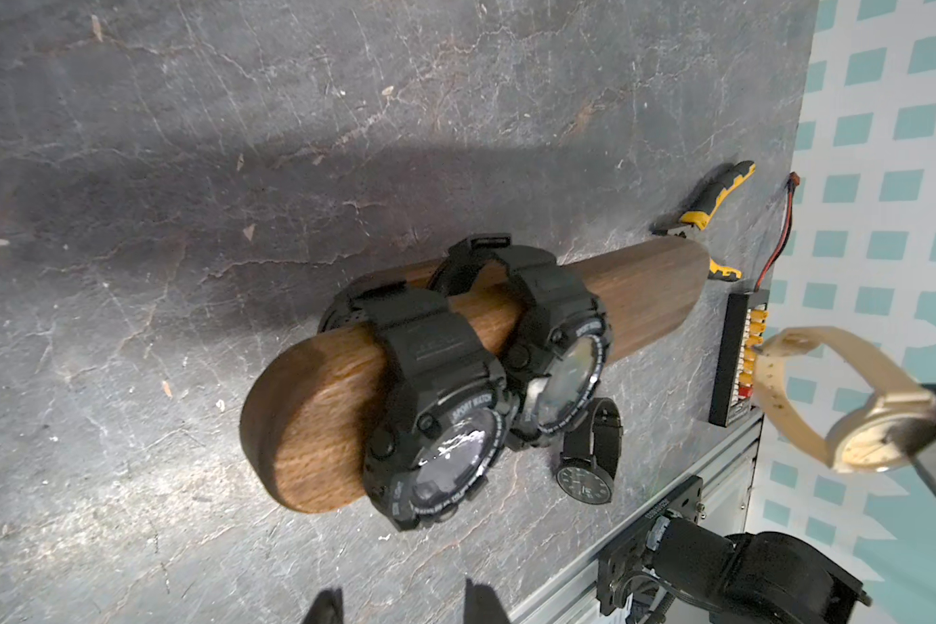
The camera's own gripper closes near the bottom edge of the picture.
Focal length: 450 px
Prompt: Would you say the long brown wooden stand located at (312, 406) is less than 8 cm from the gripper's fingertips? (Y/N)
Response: Y.

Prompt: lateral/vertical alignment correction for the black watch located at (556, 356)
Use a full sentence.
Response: The lateral and vertical move bringing the gripper in line with the black watch located at (556, 356) is 5.0 cm right and 2.2 cm up.

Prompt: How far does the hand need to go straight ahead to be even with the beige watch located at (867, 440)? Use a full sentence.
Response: For the fingertips to be even with the beige watch located at (867, 440), the arm must advance 7.9 cm.

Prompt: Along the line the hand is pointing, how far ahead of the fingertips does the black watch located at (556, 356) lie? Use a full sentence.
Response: The along-axis distance from the fingertips to the black watch located at (556, 356) works out to 7.0 cm.

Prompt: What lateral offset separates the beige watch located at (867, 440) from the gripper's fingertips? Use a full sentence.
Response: To line the gripper up with the beige watch located at (867, 440), it needs to move 17.8 cm right.

